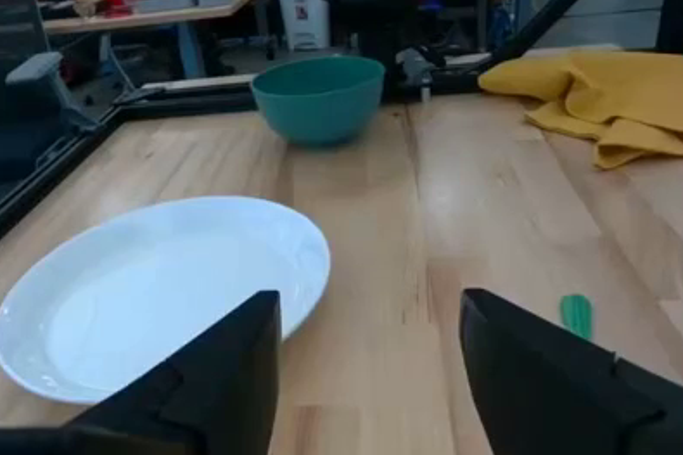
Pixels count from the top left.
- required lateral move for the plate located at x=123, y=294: Left
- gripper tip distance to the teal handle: 28.7 cm
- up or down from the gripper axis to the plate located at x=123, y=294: Down
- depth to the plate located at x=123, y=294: 41.5 cm
